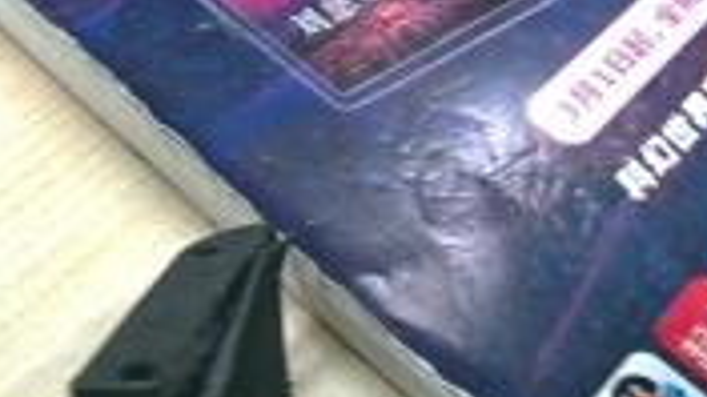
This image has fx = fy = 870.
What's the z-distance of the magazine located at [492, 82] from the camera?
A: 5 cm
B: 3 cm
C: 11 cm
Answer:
C
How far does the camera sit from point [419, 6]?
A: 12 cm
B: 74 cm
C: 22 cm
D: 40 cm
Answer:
A
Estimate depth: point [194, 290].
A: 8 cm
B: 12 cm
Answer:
A
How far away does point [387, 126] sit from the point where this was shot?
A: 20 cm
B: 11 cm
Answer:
B
